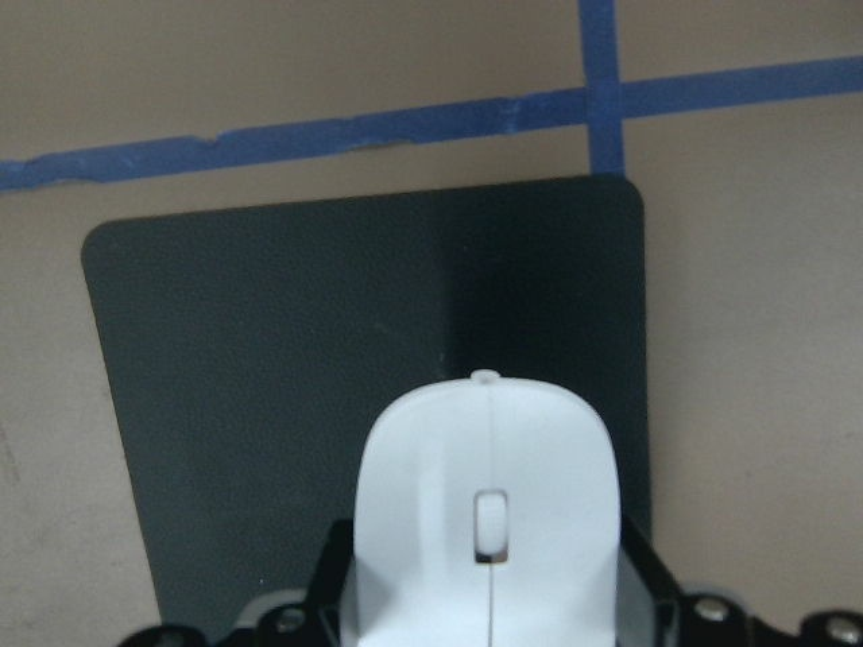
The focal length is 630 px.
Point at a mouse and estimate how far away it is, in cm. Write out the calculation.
Pixel: (487, 512)
Edge pixels: (355, 508), (619, 508)
Size in pixels = 619 - 355 = 264 px
Physical size: about 5.7 cm
Distance from the camera = focal length * physical size / size in pixels = 630 * 5.7 / 264 = 13.6 cm
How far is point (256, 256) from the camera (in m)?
0.18
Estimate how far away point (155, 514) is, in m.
0.20
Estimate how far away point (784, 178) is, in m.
0.18
